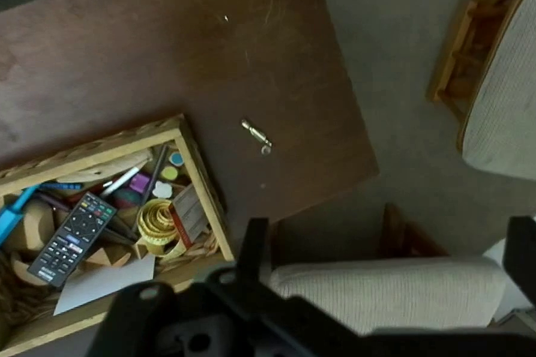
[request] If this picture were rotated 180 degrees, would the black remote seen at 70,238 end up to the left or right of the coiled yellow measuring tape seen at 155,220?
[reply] right
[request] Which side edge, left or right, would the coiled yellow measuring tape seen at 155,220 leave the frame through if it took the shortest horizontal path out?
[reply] left
